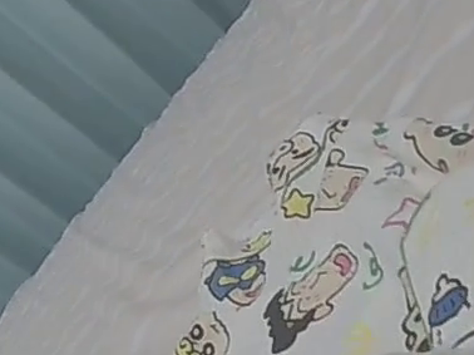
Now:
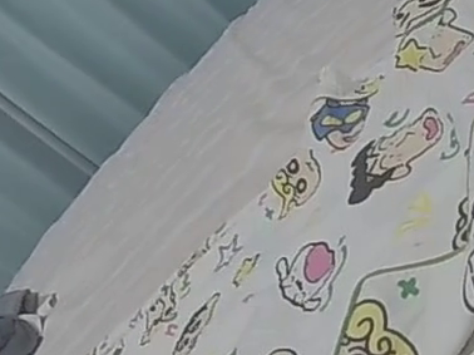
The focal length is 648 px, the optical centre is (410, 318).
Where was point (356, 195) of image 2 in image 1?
[279, 343]
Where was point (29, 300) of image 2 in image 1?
out of view
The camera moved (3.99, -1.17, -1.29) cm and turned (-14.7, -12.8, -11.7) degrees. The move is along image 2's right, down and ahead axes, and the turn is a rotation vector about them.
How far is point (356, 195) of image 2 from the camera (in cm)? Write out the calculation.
Same point in image 1: (279, 343)
Lens distortion: small
Corrected for the turn = (279, 343) rotated by (14.7, 12.8, 11.7) degrees = (439, 163)
Disparity in x = 439 - 356 = 83 px
Pixels from centre = 439 - 410 = 29 px
Depth = (focal length * move right - pixels from centre * move ahead) / disparity = (648 * 3.99 - 29 * (-1.29)) / 83 = (2585.52 - (-37.41)) / 83 = 2622.93 / 83 = 31.6 cm
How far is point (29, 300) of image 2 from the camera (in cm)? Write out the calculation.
Same point in image 1: out of view, so can't triangulate
Depth by eye ~ 87.5 cm
